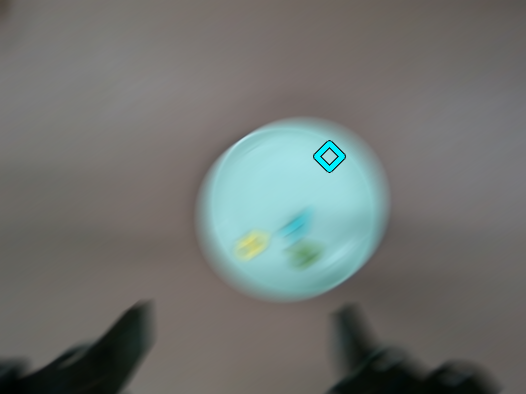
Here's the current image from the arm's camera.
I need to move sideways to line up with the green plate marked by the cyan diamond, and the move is 8.5 centimeters right.
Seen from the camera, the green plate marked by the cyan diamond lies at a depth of 35.8 centimeters.
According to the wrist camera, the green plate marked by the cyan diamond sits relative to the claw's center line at 8.4 centimeters up.
